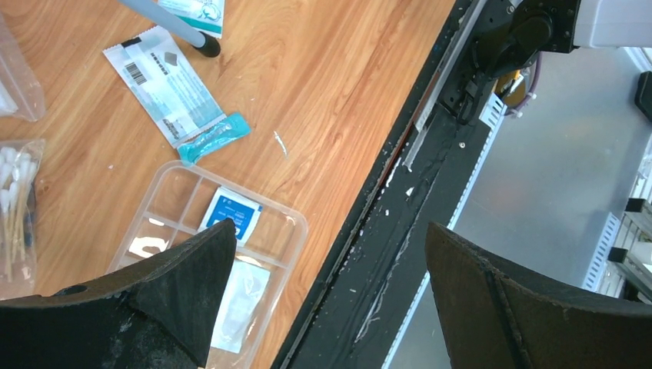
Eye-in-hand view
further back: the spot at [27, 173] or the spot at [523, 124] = the spot at [523, 124]
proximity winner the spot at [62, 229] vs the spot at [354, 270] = the spot at [62, 229]
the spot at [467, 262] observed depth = 4.0 inches
